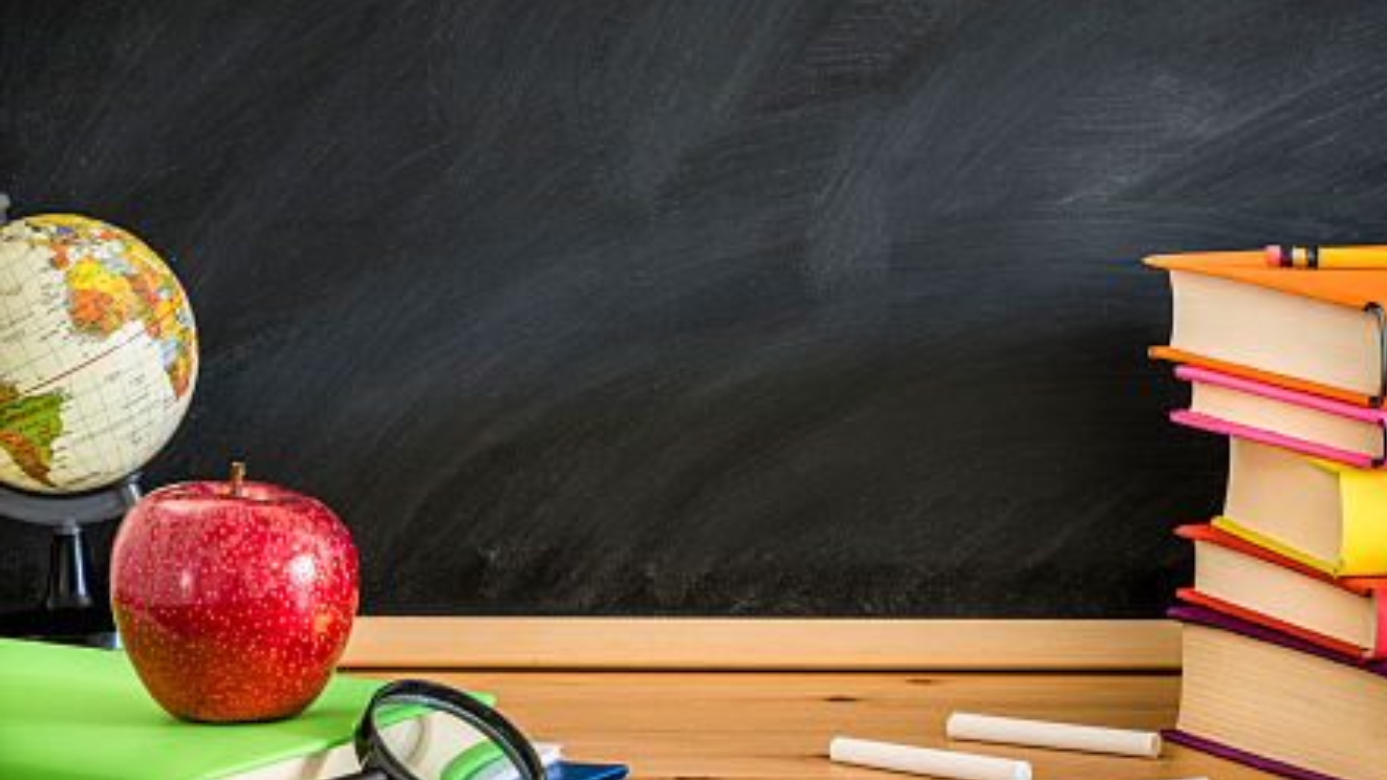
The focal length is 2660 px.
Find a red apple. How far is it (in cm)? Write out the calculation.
Pixel: (234, 599)
Opposite edges: (139, 501), (322, 687)
Apparent span = √((322 - 139)² + (687 - 501)²) = 261 px
True span ≈ 8.7 cm
Depth = focal length × true span / apparent span = 2660 × 8.7 / 261 = 88.7 cm
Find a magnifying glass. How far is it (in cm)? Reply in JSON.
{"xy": [426, 768], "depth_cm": 85.8}
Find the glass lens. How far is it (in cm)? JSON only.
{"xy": [451, 753], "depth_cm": 87.3}
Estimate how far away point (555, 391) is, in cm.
117.2
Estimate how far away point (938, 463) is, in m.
1.172
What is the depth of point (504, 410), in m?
1.172
